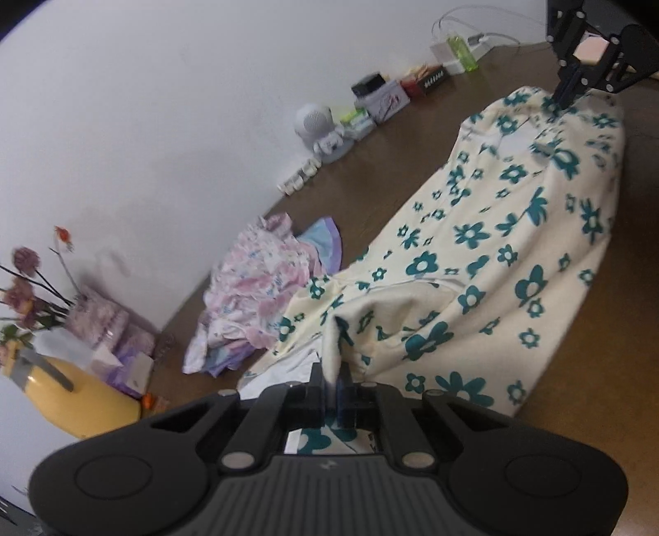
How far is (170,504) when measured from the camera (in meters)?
0.040

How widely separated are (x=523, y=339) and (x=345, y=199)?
35.5 cm

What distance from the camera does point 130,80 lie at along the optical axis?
41.7 cm

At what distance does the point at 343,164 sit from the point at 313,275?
1.004ft

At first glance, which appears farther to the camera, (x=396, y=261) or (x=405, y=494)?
(x=396, y=261)

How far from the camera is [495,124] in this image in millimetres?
294

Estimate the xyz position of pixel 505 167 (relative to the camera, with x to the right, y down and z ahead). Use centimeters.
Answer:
(18.4, -13.6, 26.1)

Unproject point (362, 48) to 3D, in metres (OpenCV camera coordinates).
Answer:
(0.073, -0.574, 0.526)

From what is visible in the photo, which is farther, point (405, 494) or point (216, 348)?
point (216, 348)

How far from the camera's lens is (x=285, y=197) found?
25.74 inches

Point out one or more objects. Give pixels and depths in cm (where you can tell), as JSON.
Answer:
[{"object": "flowery dress", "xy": [494, 256]}, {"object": "pink cloth", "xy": [255, 280], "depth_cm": 34.5}]

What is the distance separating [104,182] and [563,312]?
796mm

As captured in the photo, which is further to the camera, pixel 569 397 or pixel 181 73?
pixel 181 73

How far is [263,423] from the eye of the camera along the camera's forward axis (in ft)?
0.248

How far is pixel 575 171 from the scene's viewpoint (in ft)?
0.420

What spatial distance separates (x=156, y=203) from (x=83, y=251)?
0.240 metres

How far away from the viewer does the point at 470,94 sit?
0.418 metres

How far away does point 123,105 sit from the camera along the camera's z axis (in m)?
0.442
